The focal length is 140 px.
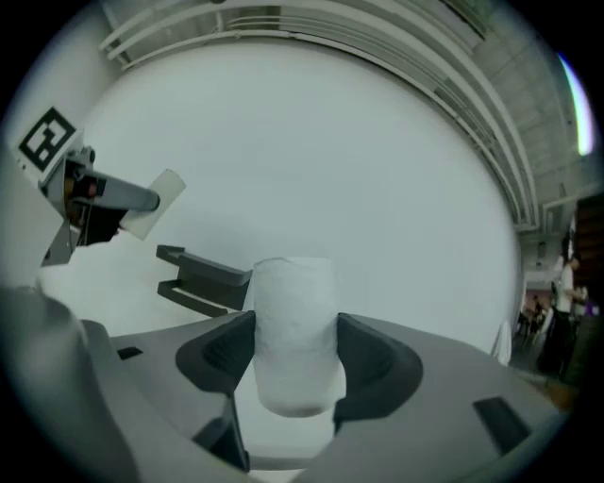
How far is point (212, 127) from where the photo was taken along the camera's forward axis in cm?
31.6

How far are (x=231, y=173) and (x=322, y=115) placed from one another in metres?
0.35

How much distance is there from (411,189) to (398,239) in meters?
0.20

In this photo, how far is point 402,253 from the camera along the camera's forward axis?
1.165 feet

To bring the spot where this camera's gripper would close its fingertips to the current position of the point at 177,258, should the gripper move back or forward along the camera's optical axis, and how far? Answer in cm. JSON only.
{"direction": "forward", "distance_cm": 8.2}

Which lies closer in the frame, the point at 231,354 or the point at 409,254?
the point at 231,354

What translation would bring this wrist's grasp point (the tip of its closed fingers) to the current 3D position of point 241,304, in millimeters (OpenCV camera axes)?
(-124, 80, 174)

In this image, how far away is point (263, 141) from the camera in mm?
332

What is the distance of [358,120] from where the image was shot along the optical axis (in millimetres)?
396

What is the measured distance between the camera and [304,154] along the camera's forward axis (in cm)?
34.4

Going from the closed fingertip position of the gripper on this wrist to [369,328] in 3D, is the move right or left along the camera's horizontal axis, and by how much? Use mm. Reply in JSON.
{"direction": "right", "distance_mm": 42}

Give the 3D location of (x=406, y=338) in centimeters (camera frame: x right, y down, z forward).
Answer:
(4.6, 4.2, 4.7)

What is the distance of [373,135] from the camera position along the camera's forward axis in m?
0.40

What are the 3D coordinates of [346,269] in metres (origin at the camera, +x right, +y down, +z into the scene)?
(0.107, 0.063, 0.325)

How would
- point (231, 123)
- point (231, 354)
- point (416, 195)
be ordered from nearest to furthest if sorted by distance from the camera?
point (231, 354)
point (231, 123)
point (416, 195)

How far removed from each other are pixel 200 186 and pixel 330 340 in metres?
0.40

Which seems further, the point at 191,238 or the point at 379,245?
the point at 379,245

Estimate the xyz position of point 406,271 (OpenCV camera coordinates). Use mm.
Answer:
(301, 82, 351)

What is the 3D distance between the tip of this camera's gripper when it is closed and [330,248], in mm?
234

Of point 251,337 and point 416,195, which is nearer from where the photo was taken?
point 251,337

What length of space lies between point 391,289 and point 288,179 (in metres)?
0.39

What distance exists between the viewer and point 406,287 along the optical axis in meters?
0.35

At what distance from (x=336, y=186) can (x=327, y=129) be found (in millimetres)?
205

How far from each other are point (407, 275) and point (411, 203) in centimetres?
22.9

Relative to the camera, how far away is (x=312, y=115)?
0.37 metres

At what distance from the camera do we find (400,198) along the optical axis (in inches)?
14.83

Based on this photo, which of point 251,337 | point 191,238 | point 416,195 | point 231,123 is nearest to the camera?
point 251,337
